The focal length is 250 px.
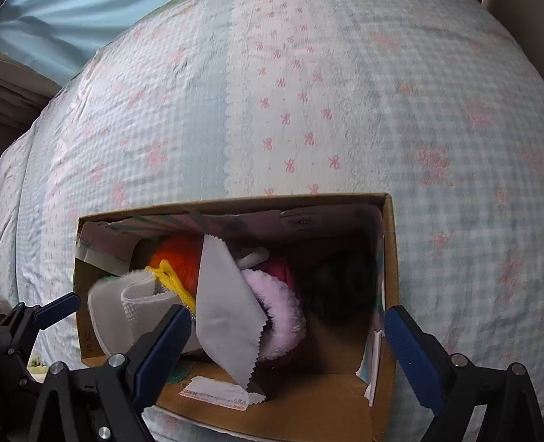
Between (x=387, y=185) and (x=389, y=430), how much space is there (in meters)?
0.259

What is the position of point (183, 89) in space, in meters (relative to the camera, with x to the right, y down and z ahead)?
(-0.137, -0.203, 0.319)

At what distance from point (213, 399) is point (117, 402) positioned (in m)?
0.140

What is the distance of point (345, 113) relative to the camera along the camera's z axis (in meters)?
0.241

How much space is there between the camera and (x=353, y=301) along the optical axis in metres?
0.183

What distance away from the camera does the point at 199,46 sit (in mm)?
336

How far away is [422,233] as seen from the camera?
0.197 meters

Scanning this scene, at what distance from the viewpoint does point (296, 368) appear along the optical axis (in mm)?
198

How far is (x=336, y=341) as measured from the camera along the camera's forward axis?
0.195 metres

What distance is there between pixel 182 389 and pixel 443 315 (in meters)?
0.248

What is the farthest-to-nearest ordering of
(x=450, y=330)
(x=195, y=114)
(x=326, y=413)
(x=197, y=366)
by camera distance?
1. (x=195, y=114)
2. (x=197, y=366)
3. (x=450, y=330)
4. (x=326, y=413)

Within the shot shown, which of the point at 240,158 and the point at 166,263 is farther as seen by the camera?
the point at 240,158

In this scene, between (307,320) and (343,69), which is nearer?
(307,320)

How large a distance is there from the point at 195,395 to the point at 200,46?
1.607ft

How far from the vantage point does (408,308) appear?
0.188m

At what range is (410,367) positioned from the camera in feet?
0.246

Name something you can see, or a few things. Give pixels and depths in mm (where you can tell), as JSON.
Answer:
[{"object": "black sock", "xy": [343, 283], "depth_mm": 185}, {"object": "light blue curtain", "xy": [65, 4]}]

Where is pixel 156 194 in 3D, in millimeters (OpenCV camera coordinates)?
(-156, -37, 302)
